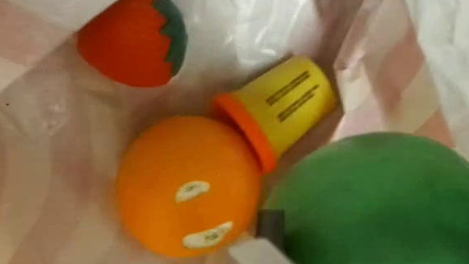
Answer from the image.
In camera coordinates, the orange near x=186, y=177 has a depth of 0.31 m.
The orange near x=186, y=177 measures 0.08 m across.
